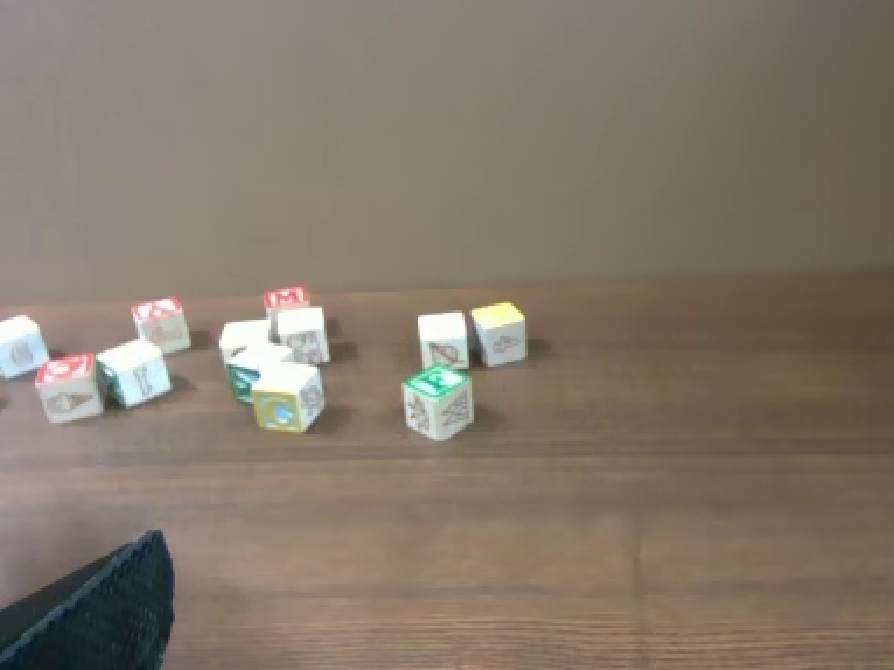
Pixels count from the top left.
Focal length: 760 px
If a crop mistakenly cut the pale cube seen at [288, 388] out of the photo, which half was removed, left or right? -> Left.
Seen from behind a backlit sign showing this photo, does the pale cube seen at [288, 388] appear to the right or left of the P-faced cube seen at [437, 391]? -> Right.
Scanning the camera image from right to left, does the P-faced cube seen at [437, 391] show up earlier than the gripper? -> No.
